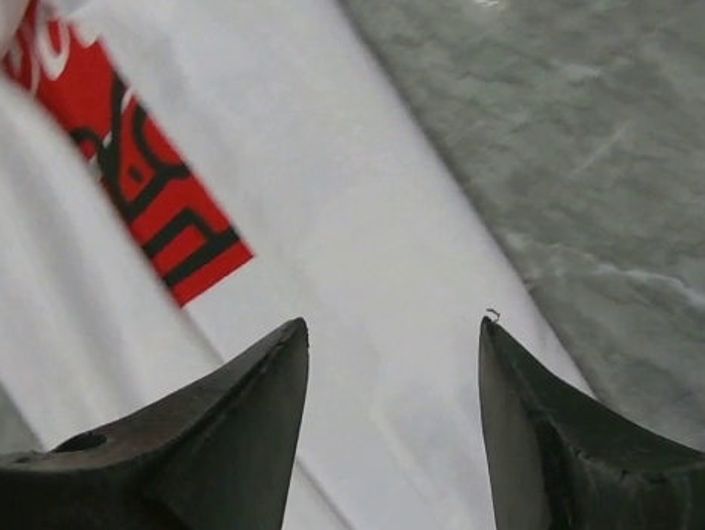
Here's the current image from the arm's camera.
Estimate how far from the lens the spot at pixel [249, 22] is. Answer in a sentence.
The distance from the camera to the spot at pixel [249, 22] is 249 mm.
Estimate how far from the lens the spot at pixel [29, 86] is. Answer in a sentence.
The distance from the camera to the spot at pixel [29, 86] is 299 mm.
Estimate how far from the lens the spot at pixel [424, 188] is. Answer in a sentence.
The distance from the camera to the spot at pixel [424, 188] is 237 mm.
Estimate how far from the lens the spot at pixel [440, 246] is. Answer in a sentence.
The distance from the camera to the spot at pixel [440, 246] is 240 mm.
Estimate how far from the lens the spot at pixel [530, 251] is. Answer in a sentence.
The distance from the camera to the spot at pixel [530, 251] is 226 mm.
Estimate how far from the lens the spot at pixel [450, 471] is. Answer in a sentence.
The distance from the camera to the spot at pixel [450, 471] is 260 mm.
